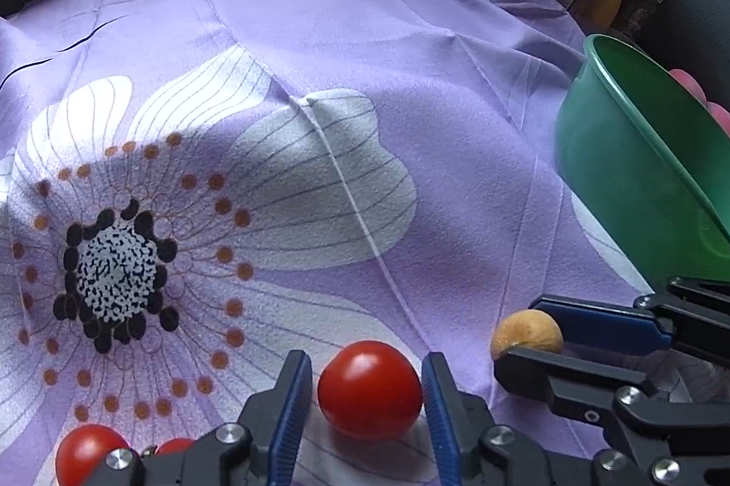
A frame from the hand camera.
Is the measured width of the tomato at <370, 394> above 6.7 centimeters? Nope.
The tomato at <370, 394> won't move. To reach it, does the purple flowered cloth at <311, 154> go up or down in the image? down
